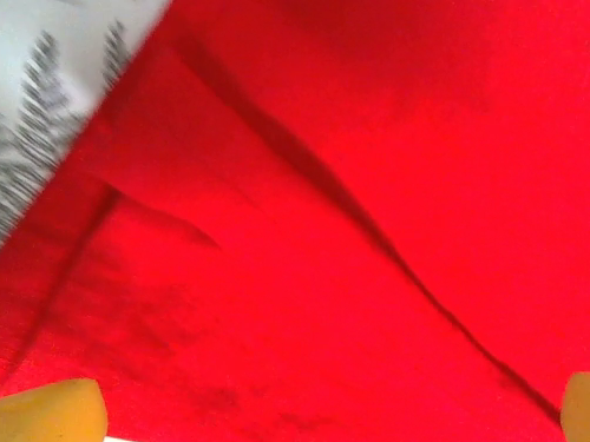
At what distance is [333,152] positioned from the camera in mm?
162

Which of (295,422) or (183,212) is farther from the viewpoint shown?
(295,422)

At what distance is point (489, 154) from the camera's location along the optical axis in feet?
0.627

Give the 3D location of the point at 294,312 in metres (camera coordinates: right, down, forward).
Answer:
(0.000, 0.033, 0.163)

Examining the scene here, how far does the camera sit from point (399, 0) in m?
0.164

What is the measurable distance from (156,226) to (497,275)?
0.149 metres

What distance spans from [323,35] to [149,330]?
0.363 feet

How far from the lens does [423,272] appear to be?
0.185 meters

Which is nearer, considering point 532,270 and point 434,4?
point 434,4

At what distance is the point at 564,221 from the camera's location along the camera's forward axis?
21.6 centimetres

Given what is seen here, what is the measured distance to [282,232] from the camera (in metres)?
0.158

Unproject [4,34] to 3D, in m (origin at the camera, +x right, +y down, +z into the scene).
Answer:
(-0.073, -0.047, 0.121)

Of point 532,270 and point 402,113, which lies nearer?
point 402,113

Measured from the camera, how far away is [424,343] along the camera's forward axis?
189mm

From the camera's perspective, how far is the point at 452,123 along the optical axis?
0.181m

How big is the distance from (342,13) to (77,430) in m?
0.142

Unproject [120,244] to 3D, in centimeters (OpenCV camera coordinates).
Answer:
(-5.0, 0.7, 13.7)

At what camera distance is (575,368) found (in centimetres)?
23.2

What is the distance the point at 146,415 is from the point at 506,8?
0.204m

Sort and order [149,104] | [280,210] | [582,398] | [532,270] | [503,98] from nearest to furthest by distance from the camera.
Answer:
1. [582,398]
2. [149,104]
3. [280,210]
4. [503,98]
5. [532,270]

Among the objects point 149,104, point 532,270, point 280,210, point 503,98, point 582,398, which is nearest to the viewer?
point 582,398

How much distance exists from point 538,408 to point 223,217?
7.44 inches

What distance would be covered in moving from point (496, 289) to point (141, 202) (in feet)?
0.511
